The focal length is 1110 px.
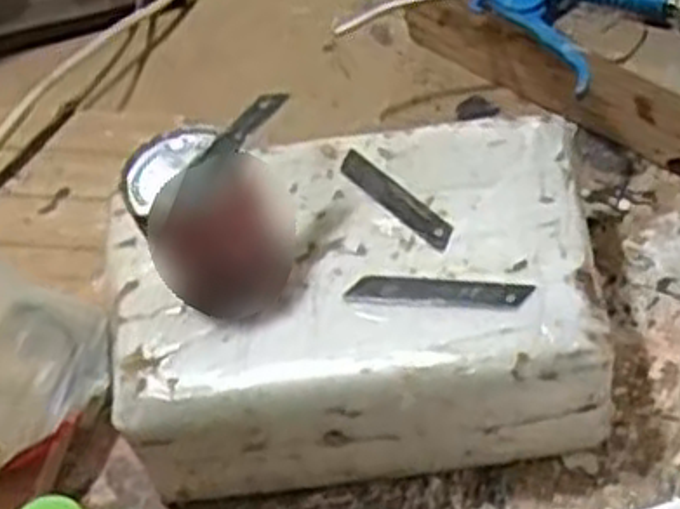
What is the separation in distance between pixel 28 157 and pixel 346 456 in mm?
364

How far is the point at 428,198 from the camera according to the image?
648 millimetres

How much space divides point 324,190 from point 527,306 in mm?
154

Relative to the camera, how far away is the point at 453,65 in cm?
87.3

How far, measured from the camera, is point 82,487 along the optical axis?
27.09 inches

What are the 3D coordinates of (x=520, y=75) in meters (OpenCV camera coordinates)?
(0.133, -0.132, 0.819)

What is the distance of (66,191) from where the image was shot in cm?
81.5

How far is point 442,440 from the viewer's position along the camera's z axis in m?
0.607

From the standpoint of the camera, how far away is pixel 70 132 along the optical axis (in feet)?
2.800

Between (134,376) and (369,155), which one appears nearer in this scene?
(134,376)

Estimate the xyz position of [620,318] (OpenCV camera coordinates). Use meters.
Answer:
(0.175, 0.040, 0.682)

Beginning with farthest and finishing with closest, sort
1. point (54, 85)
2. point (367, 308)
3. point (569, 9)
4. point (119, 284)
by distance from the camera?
point (54, 85) > point (569, 9) > point (119, 284) > point (367, 308)

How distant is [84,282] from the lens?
2.464ft

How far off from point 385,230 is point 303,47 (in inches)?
12.75

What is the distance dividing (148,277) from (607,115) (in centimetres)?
33.3

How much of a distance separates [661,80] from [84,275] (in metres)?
0.394

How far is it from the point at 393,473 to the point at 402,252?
127 millimetres

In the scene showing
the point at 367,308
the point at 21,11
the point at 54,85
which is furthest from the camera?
the point at 21,11

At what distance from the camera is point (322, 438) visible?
1.982 feet

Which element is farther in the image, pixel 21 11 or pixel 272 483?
pixel 21 11

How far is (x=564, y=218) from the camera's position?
24.34 inches

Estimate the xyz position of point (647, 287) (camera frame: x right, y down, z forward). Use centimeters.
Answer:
(19.6, 2.0, 69.2)

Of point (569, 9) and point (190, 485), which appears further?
point (569, 9)
